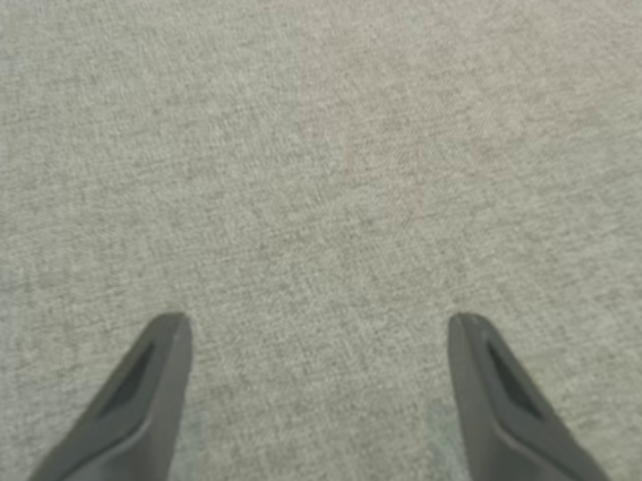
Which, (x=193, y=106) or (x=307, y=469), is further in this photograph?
(x=193, y=106)

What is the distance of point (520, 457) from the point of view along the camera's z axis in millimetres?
75

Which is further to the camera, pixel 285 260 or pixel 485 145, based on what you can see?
pixel 485 145

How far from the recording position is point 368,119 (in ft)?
0.549

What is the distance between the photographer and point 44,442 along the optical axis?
10.8 cm

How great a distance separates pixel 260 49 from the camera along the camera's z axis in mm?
187

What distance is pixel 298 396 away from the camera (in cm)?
11.6

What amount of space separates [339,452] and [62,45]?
0.144 metres

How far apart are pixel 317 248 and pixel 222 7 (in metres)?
0.102

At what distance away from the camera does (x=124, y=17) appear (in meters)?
0.198

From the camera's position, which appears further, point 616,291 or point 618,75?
point 618,75

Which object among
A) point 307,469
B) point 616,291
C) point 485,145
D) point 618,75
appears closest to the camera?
point 307,469

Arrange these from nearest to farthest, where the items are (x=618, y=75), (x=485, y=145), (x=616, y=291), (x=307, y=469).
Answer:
(x=307, y=469) < (x=616, y=291) < (x=485, y=145) < (x=618, y=75)

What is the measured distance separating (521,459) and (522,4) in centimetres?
16.9

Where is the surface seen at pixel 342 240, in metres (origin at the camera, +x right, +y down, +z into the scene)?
(0.005, 0.000, 0.140)

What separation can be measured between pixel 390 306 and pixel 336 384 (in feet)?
0.068

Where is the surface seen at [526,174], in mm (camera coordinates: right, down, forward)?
(49, -15, 155)

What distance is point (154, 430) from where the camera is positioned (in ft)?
0.266

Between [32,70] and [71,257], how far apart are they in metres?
0.072

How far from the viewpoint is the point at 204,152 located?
158 mm

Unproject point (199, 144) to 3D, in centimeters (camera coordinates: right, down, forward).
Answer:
(-2.9, -2.3, 15.9)

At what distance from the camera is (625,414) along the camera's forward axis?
117mm

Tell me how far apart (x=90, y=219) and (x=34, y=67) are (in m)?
0.064
